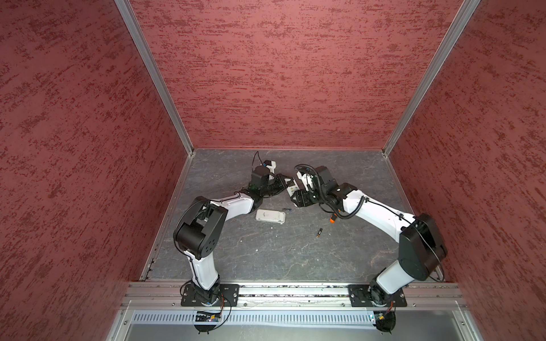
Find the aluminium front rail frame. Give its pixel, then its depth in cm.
(134, 295), 77.2 cm
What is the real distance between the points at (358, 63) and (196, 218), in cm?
87.6
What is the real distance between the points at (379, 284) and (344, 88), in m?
0.81
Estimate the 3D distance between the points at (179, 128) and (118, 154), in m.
0.45
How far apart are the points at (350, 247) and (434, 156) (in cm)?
54.4
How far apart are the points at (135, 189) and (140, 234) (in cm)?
18.6
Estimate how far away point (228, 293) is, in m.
0.75
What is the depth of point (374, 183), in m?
1.09
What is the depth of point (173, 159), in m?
1.10
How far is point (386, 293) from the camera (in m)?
0.63
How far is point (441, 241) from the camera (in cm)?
47.4
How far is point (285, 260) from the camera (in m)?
0.84
